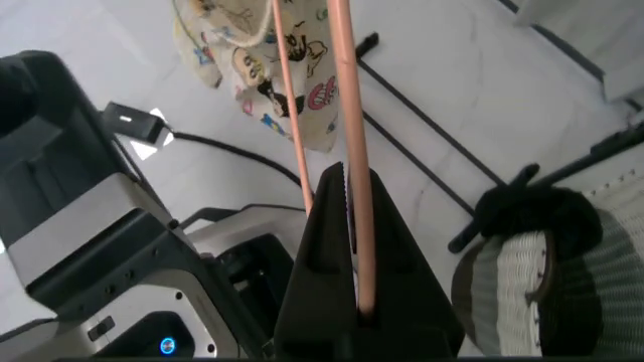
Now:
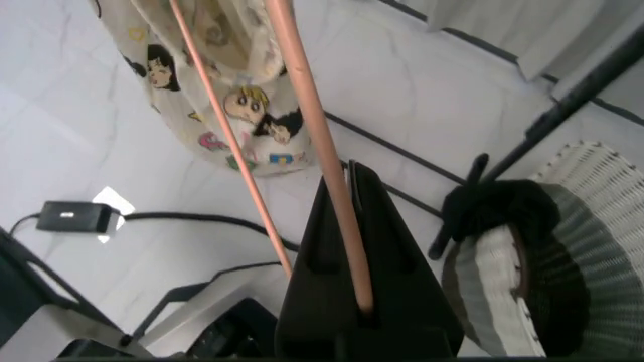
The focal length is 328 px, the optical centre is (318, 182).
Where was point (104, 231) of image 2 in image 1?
[153, 142]
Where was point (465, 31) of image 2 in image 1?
[556, 33]
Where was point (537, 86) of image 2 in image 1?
[616, 110]
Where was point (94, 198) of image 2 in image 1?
[150, 111]
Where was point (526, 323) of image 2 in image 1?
[533, 327]
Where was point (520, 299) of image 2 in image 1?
[534, 304]
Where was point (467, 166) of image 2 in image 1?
[514, 172]
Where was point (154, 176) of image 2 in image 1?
[208, 103]
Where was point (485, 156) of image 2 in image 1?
[536, 166]
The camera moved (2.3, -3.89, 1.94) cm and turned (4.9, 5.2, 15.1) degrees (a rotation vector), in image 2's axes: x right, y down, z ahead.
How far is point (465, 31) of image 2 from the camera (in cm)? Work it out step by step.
Same point in image 1: (556, 33)
Lens distortion: small
With the camera's turn undone = (556, 33) rotated by (-4.9, -5.2, -15.1) degrees = (467, 25)
Parallax in y = 25 − 31 = -6 px, too small to triangulate
Estimated depth ≈ 126.9 cm
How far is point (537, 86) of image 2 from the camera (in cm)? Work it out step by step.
Same point in image 1: (616, 110)
Lens distortion: small
With the camera's turn undone = (616, 110) rotated by (-4.9, -5.2, -15.1) degrees = (538, 78)
Parallax in y = 78 − 86 = -8 px, too small to triangulate
Estimated depth ≈ 120.7 cm
